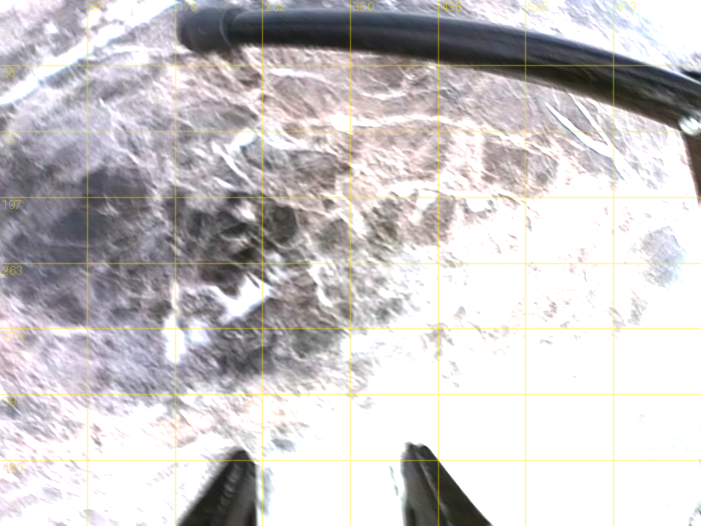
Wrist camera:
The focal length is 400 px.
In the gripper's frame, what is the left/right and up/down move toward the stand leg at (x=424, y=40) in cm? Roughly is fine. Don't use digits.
right: two centimetres, up: ten centimetres
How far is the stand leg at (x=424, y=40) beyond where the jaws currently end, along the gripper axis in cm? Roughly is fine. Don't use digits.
four centimetres
